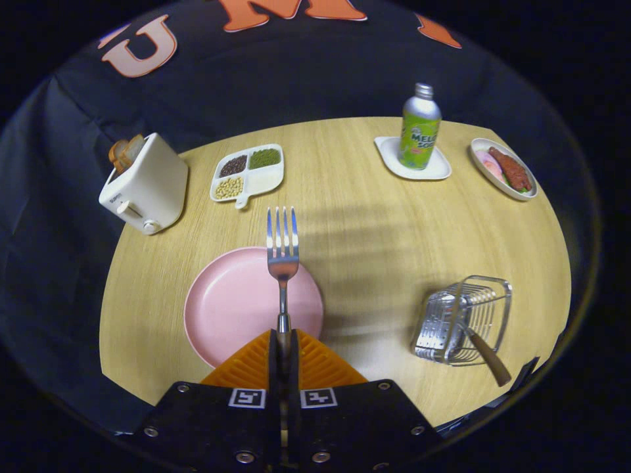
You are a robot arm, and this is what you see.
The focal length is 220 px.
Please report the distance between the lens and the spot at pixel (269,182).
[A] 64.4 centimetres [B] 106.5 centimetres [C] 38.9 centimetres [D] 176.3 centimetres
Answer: C
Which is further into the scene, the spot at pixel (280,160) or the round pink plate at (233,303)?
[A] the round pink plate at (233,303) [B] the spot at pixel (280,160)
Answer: B
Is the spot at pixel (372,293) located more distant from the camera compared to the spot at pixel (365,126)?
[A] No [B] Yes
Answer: A
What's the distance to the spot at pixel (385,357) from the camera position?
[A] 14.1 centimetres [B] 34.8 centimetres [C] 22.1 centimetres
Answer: C
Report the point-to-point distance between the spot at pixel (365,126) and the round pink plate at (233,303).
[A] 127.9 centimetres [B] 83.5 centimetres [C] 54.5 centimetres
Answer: C
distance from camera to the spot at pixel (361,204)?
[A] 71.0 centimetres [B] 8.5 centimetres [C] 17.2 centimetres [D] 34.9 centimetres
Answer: D
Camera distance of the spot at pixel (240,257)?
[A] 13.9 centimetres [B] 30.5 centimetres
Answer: B
